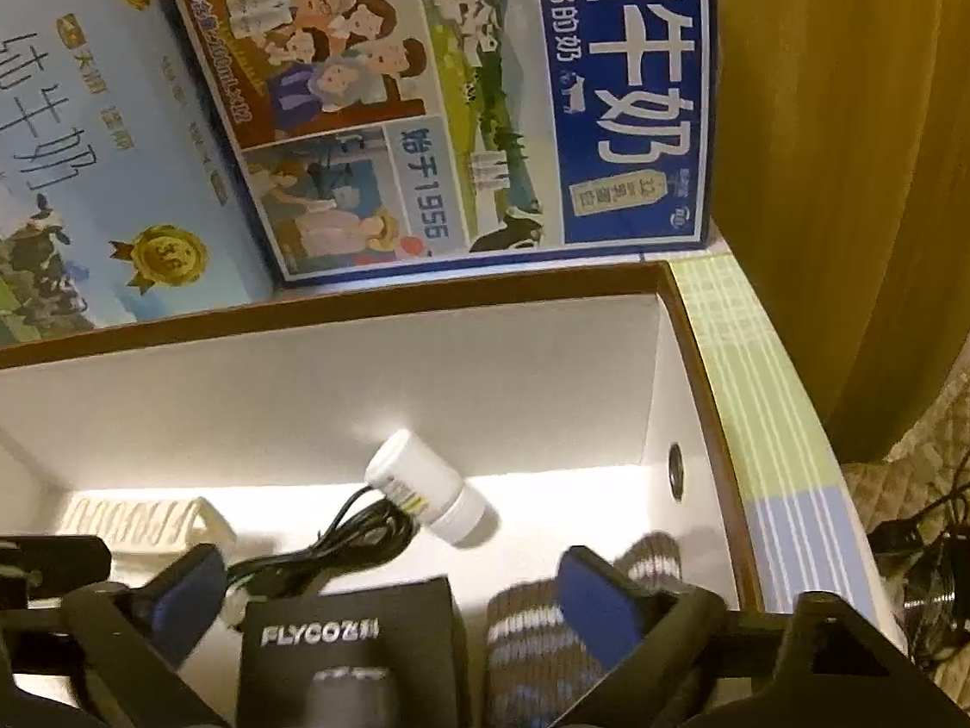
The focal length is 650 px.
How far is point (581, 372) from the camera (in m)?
0.24
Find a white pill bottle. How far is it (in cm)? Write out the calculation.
Position in the image: (432, 484)
Opposite edges: (379, 448), (476, 526)
Apparent size = √((476 - 379)² + (526 - 448)²) = 124 px
Actual size ≈ 5.3 cm
Depth = focal length × actual size / apparent size = 650 × 5.3 / 124 = 27.8 cm
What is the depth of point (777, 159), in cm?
42.3
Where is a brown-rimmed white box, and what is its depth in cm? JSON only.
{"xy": [306, 398], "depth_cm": 26.3}
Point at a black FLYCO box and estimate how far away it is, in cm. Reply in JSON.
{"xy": [345, 652], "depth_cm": 21.2}
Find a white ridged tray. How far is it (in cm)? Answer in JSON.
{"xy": [133, 519], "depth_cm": 27.0}
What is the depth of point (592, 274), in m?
0.20
